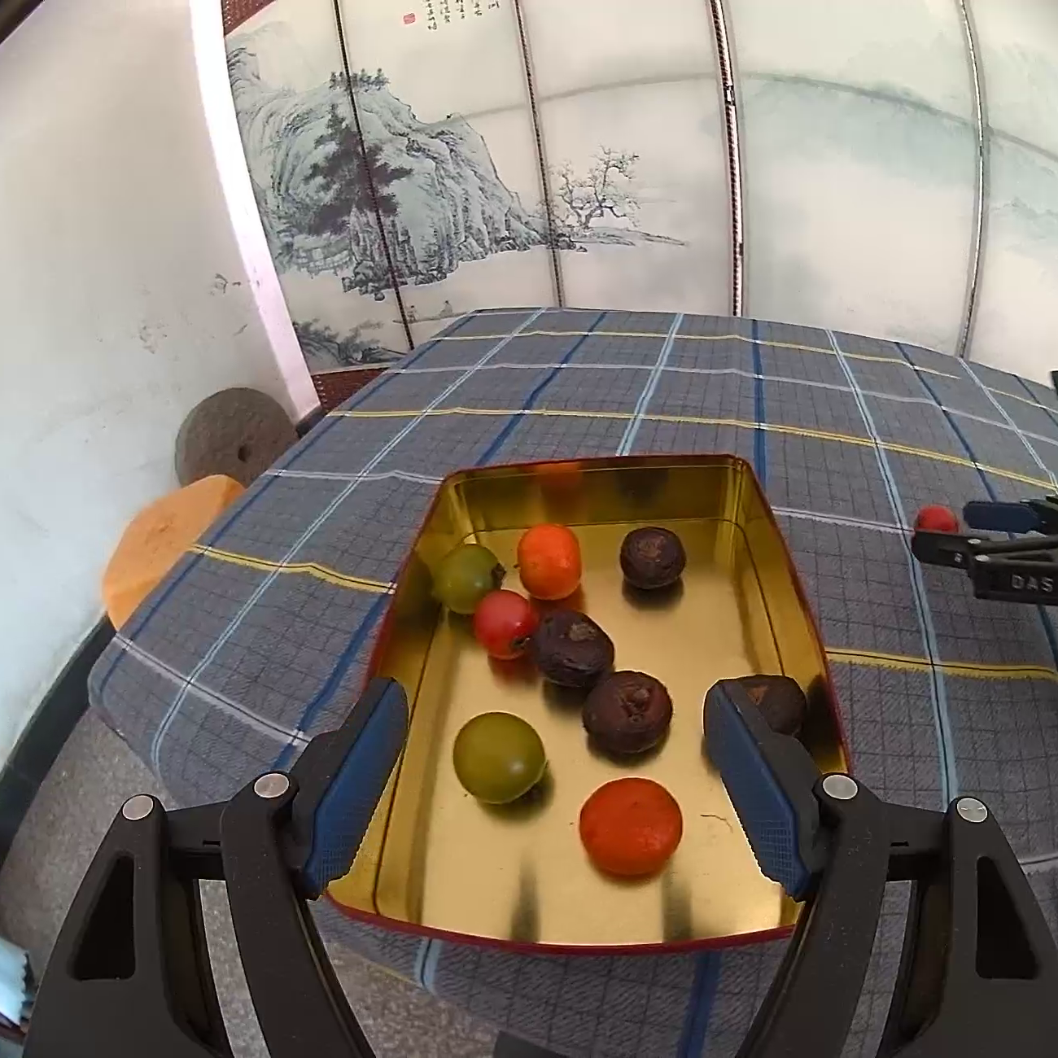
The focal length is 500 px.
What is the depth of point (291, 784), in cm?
7.1
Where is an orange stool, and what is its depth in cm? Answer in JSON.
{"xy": [159, 534], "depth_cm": 69.1}
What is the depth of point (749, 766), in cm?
8.4
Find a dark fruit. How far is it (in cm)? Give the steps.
Pixel: (630, 706)
Opposite edges: (604, 749), (650, 676)
Size in the image = √((650 - 604)² + (749 - 676)²) = 86 px
Real size ≈ 3.5 cm
Depth = focal length · real size / size in the image = 500 · 3.5 / 86 = 20.3 cm
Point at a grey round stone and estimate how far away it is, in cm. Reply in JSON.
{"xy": [236, 431], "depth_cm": 134.1}
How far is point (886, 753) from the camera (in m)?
0.174
